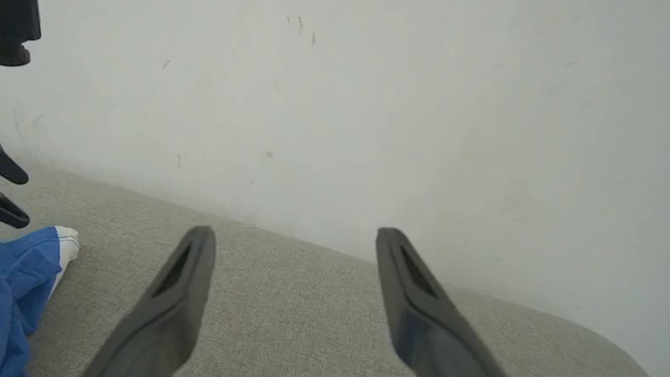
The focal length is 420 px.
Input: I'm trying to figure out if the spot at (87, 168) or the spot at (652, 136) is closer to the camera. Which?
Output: The spot at (652, 136)
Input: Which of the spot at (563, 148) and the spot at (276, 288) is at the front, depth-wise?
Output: The spot at (276, 288)
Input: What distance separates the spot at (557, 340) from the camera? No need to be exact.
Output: 0.41 metres
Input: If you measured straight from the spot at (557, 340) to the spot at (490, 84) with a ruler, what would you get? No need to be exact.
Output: 0.26 metres
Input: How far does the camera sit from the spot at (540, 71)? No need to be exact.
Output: 0.44 metres
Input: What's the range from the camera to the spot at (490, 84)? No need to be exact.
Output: 0.45 metres
